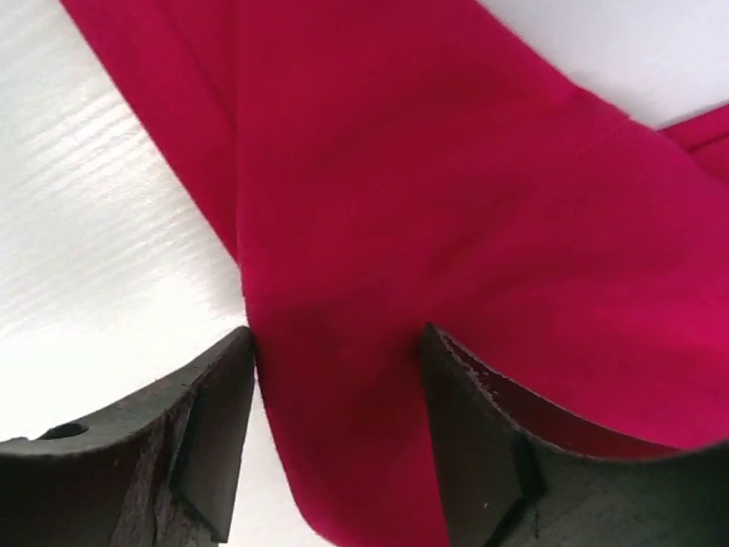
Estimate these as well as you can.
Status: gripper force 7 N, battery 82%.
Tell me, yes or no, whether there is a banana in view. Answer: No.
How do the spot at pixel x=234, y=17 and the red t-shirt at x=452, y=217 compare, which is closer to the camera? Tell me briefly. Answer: The spot at pixel x=234, y=17 is closest.
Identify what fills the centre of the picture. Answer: It is a piece of red fabric, possibly a garment.
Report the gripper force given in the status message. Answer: The gripper force is 7 N.
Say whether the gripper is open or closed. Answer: It is open.
